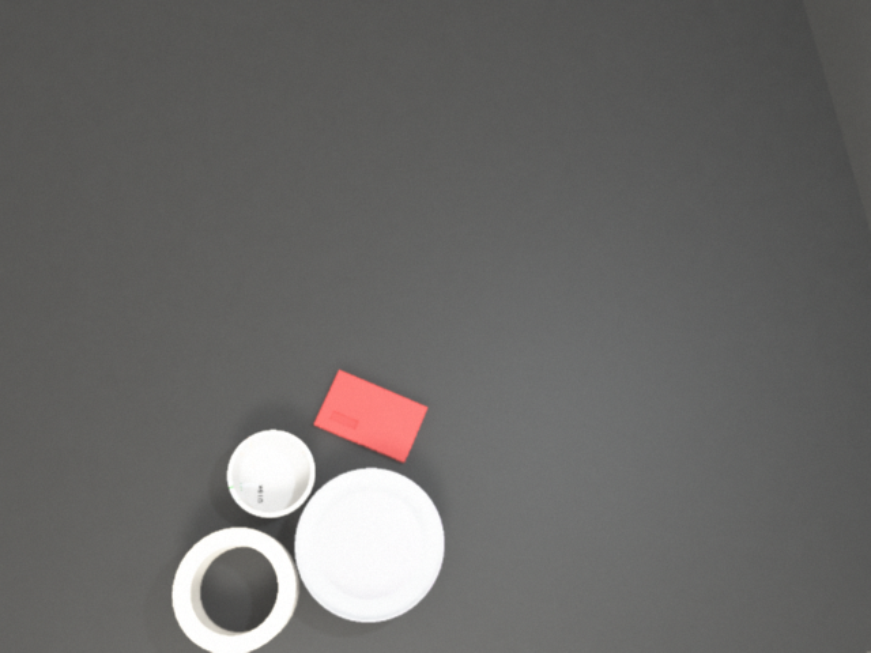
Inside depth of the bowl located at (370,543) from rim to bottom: 3.1 centimeters
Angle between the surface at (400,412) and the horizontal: 0 deg
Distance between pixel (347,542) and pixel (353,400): 13.5 centimeters
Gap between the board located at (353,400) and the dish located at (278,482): 2.5 centimeters
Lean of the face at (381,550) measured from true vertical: 90 deg
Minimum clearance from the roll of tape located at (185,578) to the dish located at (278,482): 1.4 centimeters
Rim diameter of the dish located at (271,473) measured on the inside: 7.2 centimeters
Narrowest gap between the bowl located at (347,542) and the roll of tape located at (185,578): 0.4 centimeters
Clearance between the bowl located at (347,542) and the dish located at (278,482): 0.6 centimeters
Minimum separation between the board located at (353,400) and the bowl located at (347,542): 2.6 centimeters
